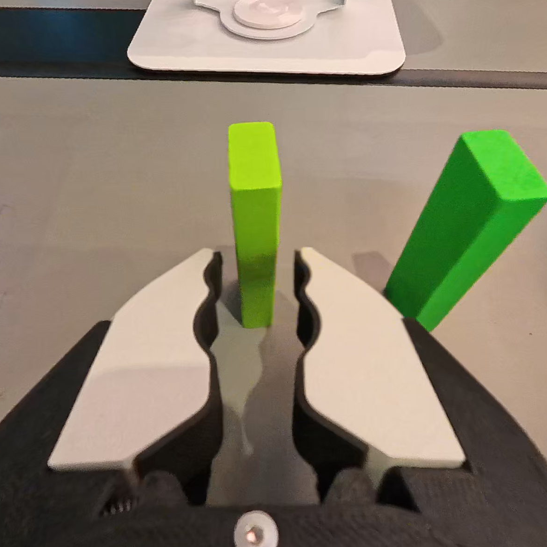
The vector from the lime pillar seen at (254, 214) to the spot at (23, 43) has a length of thirty-five centimetres.
The vector from the spot at (1, 213) to the spot at (147, 80) has a length of fifteen centimetres.
The vector from the spot at (484, 105) to the spot at (514, 45) has a length of ten centimetres.
